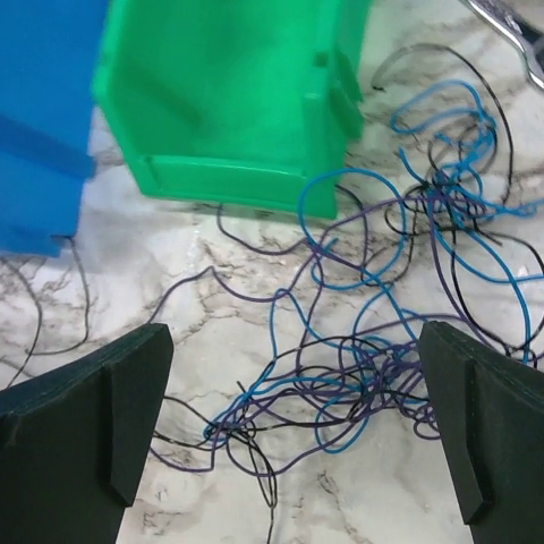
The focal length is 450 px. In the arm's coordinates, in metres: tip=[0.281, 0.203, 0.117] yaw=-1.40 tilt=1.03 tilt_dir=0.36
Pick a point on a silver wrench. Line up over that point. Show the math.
Silver wrench: pixel (540, 48)
Spot straight below the gripper: (359, 332)
Offset right in the picture ≈ 0.101 m
Offset up in the picture ≈ 0.146 m
Picture right, in the arm's axes = (cos(yaw), sin(yaw)) = (cos(-1.40), sin(-1.40)) = (0.170, -0.985)
Picture up, in the arm's axes = (-sin(yaw), cos(yaw)) = (0.985, 0.170)
Move = offset right · picture right + offset up · picture up = 0.101 · (0.170, -0.985) + 0.146 · (0.985, 0.170) = (0.161, -0.075) m
Target = tip + move = (0.281, 0.203) + (0.161, -0.075) = (0.442, 0.128) m
Distance to move = √(0.161² + (-0.075)²) = 0.178 m
Lined up before the move (within 0.02 m)? 0.178 ≥ 0.02, so no
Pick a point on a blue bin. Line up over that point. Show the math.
Blue bin: pixel (20, 56)
Spot straight below the gripper: (359, 332)
Offset right in the picture ≈ -0.181 m
Offset up in the picture ≈ 0.162 m
Picture right, in the arm's axes = (cos(yaw), sin(yaw)) = (cos(-1.40), sin(-1.40)) = (0.170, -0.985)
Picture up, in the arm's axes = (-sin(yaw), cos(yaw)) = (0.985, 0.170)
Move = offset right · picture right + offset up · picture up = -0.181 · (0.170, -0.985) + 0.162 · (0.985, 0.170) = (0.129, 0.206) m
Target = tip + move = (0.281, 0.203) + (0.129, 0.206) = (0.410, 0.409) m
Distance to move = √(0.129² + 0.206²) = 0.243 m
Lined up before the move (within 0.02 m)? 0.243 ≥ 0.02, so no
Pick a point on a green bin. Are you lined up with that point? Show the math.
Green bin: pixel (230, 99)
Spot straight below the gripper: (359, 332)
Offset right in the picture ≈ -0.078 m
Offset up in the picture ≈ 0.148 m
Picture right, in the arm's axes = (cos(yaw), sin(yaw)) = (cos(-1.40), sin(-1.40)) = (0.170, -0.985)
Picture up, in the arm's axes = (-sin(yaw), cos(yaw)) = (0.985, 0.170)
Move = offset right · picture right + offset up · picture up = -0.078 · (0.170, -0.985) + 0.148 · (0.985, 0.170) = (0.133, 0.102) m
Target = tip + move = (0.281, 0.203) + (0.133, 0.102) = (0.414, 0.305) m
Distance to move = √(0.133² + 0.102²) = 0.168 m
Lined up (within 0.02 m)? 0.168 ≥ 0.02, so no
